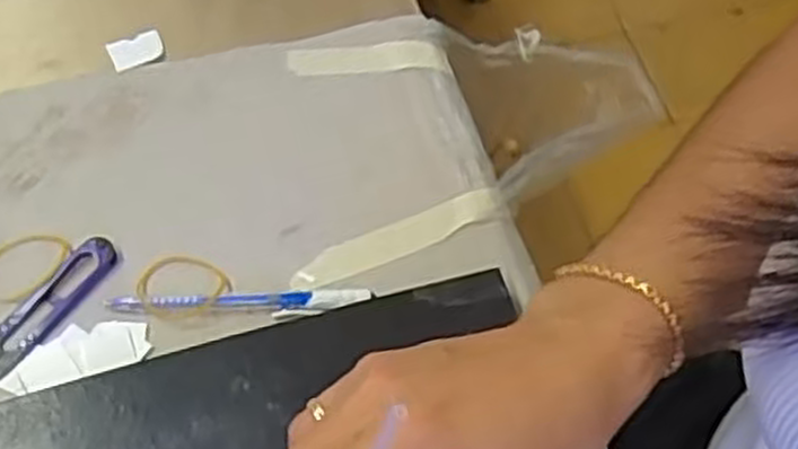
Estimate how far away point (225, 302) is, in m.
0.445
